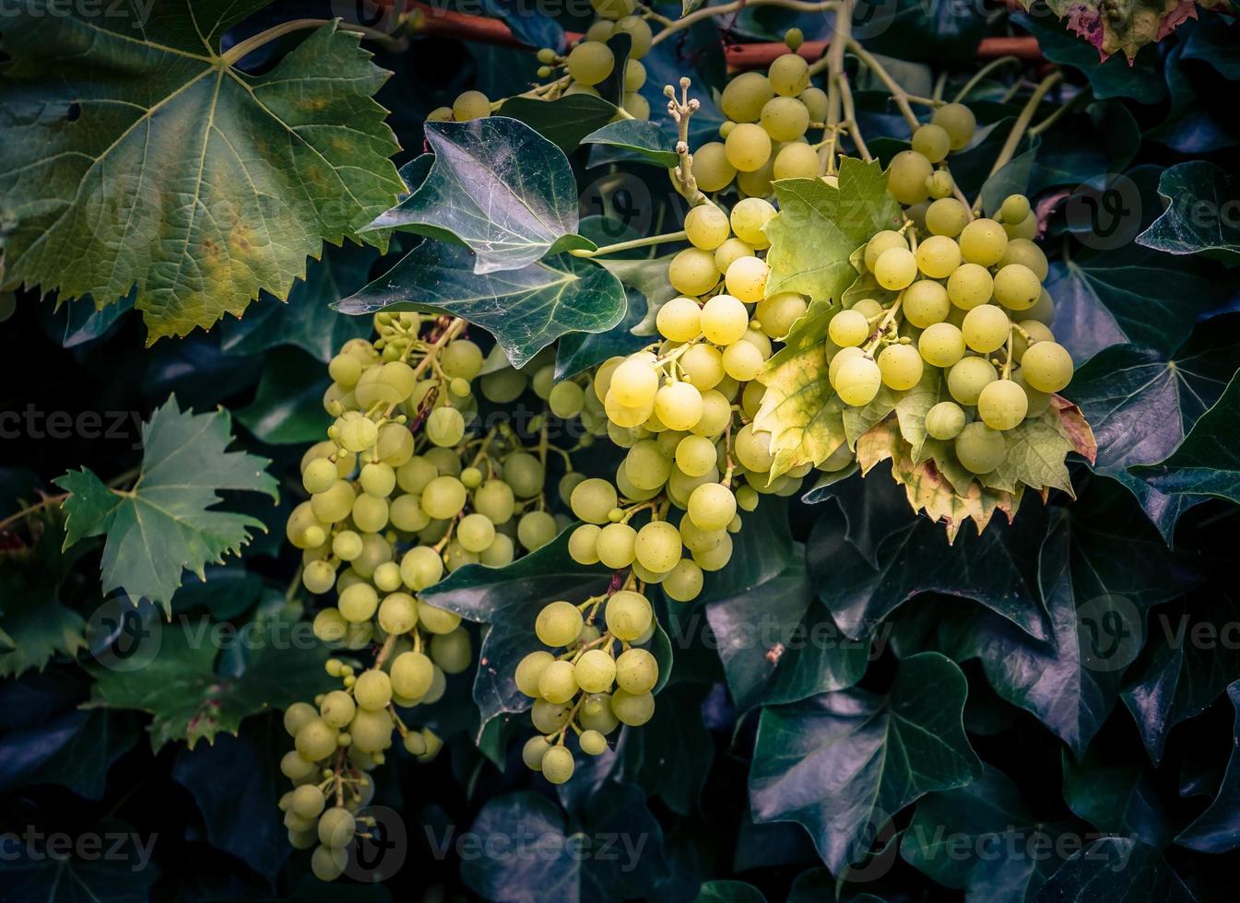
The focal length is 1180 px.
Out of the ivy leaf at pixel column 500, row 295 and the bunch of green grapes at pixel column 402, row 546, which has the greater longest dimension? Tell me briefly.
The bunch of green grapes, in real size.
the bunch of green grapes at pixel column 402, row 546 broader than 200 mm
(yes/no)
no
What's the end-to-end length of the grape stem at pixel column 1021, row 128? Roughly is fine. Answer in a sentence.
I'd put the grape stem at pixel column 1021, row 128 at 56 mm.
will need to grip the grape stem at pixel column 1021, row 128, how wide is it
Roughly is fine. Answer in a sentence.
My estimate is 5 mm.
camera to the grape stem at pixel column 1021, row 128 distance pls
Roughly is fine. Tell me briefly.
About 396 mm from the camera.
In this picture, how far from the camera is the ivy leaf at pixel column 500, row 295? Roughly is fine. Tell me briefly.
Looks like 375 mm.
